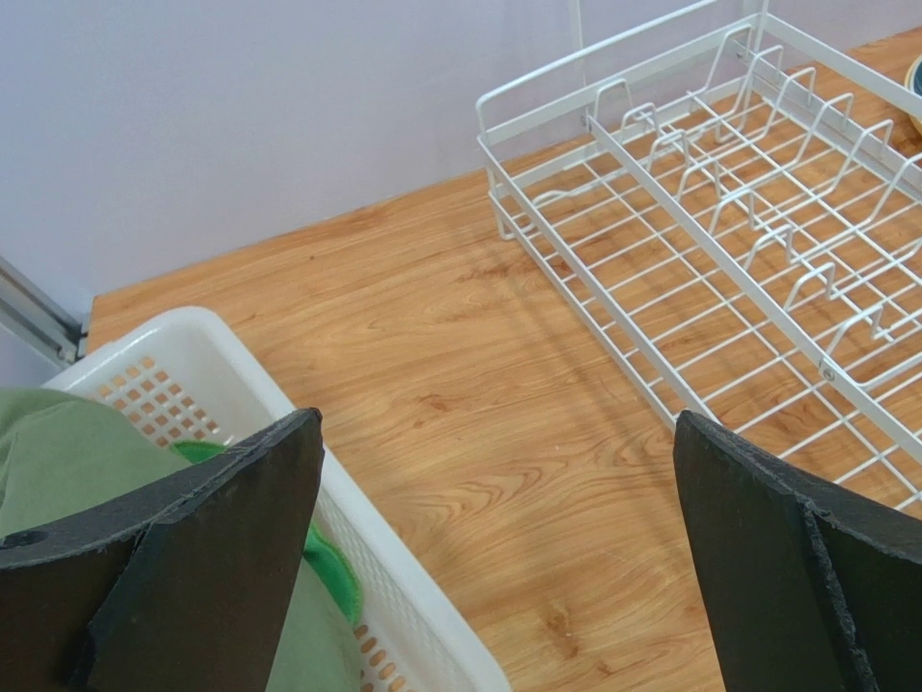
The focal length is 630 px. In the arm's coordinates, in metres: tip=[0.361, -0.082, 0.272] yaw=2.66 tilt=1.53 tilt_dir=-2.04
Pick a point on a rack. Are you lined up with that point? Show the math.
Rack: at (813, 304)
Where the gripper would land, going straight down: (580, 662)
Offset right in the picture: about 0.189 m
Offset up in the picture: about 0.234 m
Picture right, in the arm's axes = (cos(yaw), sin(yaw)) = (cos(2.66), sin(2.66)) = (-0.886, 0.463)
Picture up, in the arm's axes = (-sin(yaw), cos(yaw)) = (-0.463, -0.886)
Move = offset right * picture right + offset up * picture up = 0.189 * (-0.886, 0.463) + 0.234 * (-0.463, -0.886) = (-0.276, -0.120) m
New position = tip + move = (0.361, -0.082) + (-0.276, -0.120) = (0.085, -0.202) m
Distance to move = sqrt((-0.276)^2 + (-0.120)^2) = 0.301 m
Lined up (within 0.02 m)? 0.301 >= 0.02, so no
